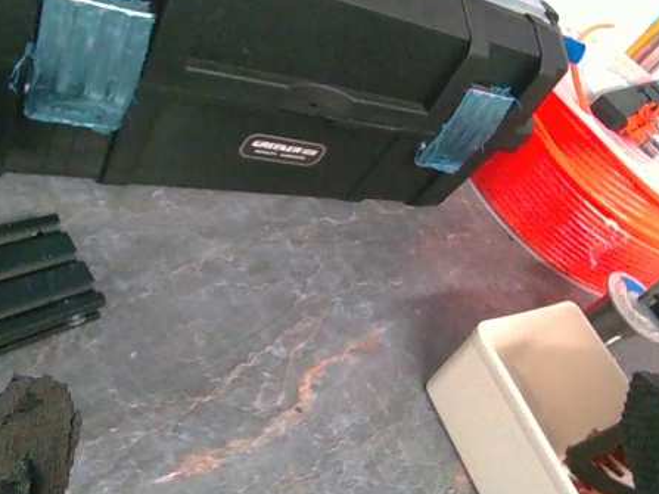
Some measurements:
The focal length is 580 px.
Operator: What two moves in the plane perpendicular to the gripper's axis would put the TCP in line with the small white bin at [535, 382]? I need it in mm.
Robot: Right: 132 mm; down: 213 mm
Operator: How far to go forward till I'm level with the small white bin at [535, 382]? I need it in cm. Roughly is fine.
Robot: About 26 cm
